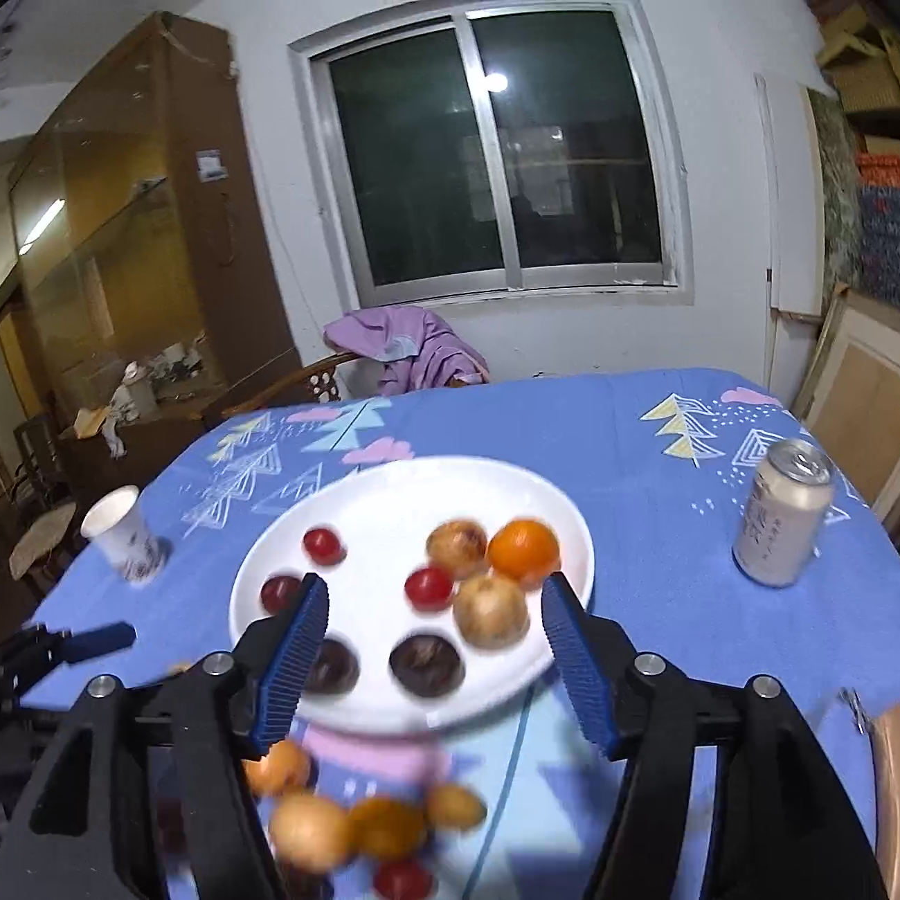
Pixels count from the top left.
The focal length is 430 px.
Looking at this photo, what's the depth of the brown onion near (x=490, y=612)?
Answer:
Approx. 8.9 in.
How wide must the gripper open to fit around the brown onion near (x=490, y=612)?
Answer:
Approx. 1.6 in.
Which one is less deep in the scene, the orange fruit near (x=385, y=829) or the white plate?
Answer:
The orange fruit.
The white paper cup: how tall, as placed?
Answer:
Approx. 3.1 in.
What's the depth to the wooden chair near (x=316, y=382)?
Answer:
Approx. 47.2 in.
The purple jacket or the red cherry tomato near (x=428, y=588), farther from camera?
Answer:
The purple jacket.
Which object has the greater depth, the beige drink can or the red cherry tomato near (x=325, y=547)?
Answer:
The red cherry tomato.
